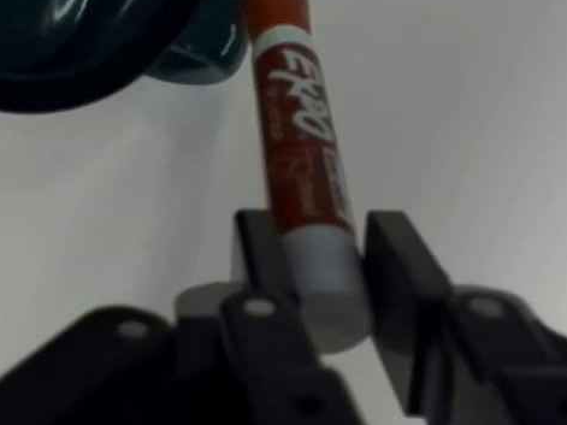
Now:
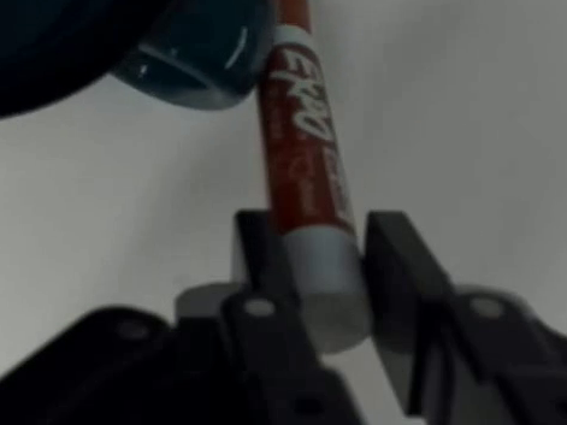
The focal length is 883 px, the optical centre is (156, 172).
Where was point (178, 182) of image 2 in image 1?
[145, 164]
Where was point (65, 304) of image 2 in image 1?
[57, 259]
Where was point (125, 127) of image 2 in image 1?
[104, 120]
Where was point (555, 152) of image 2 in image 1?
[433, 142]
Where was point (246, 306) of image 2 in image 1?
on the gripper
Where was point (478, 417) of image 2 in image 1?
on the gripper
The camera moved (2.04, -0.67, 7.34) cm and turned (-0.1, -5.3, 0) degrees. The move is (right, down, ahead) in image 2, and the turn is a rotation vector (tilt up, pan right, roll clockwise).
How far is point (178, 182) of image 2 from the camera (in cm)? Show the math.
Match in image 1: (145, 164)
Lens distortion: small
Corrected for the turn = (145, 164) rotated by (0.1, 5.3, 0) degrees = (227, 162)
Shift in x = 227 - 178 = 49 px
Pixels from centre = 227 - 156 = 71 px
Depth = (focal length * move right - pixels from centre * move ahead) / shift = (883 * 2.04 - 71 * 7.34) / 49 = (1801.32 - 521.14) / 49 = 1280.18 / 49 = 26.1 cm
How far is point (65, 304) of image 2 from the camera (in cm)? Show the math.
Match in image 1: (57, 259)
Lens distortion: small
Corrected for the turn = (57, 259) rotated by (0.1, 5.3, 0) degrees = (139, 257)
Shift in x = 139 - 65 = 74 px
Pixels from centre = 139 - 156 = -17 px
Depth = (focal length * move right - pixels from centre * move ahead) / shift = (883 * 2.04 - (-17) * 7.34) / 74 = (1801.32 - (-124.78)) / 74 = 1926.1 / 74 = 26.0 cm
